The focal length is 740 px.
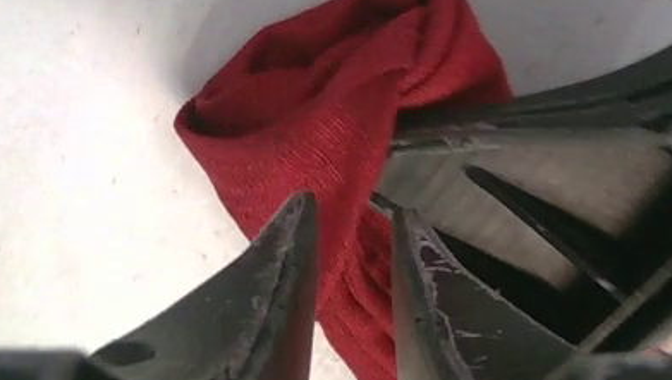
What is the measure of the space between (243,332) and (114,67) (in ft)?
0.360

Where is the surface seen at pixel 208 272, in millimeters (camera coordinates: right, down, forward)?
(-36, 23, 214)

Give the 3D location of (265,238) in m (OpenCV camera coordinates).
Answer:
(-0.011, 0.008, 0.122)

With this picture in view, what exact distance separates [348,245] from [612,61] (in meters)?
0.116

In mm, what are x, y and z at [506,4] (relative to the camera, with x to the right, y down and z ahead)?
(49, -54, 210)

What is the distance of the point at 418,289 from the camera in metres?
0.099

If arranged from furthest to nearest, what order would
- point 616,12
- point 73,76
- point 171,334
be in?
1. point 616,12
2. point 73,76
3. point 171,334

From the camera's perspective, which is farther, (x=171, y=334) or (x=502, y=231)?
(x=502, y=231)

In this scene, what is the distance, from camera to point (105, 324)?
209mm

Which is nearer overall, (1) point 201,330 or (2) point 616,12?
(1) point 201,330

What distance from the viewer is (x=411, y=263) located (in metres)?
0.108

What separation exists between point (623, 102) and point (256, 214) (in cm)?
9.5

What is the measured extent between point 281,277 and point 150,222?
0.343ft

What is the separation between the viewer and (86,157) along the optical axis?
184 mm

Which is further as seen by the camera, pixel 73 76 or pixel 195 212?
pixel 195 212

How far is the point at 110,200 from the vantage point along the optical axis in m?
0.192

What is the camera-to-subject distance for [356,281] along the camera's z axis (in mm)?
220

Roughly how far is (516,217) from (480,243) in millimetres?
13

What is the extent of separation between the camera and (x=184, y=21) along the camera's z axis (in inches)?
6.96

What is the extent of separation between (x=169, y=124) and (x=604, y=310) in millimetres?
119

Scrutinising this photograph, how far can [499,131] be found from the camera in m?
0.180

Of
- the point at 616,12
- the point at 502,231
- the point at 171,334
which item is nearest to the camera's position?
the point at 171,334

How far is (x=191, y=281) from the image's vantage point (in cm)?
21.4
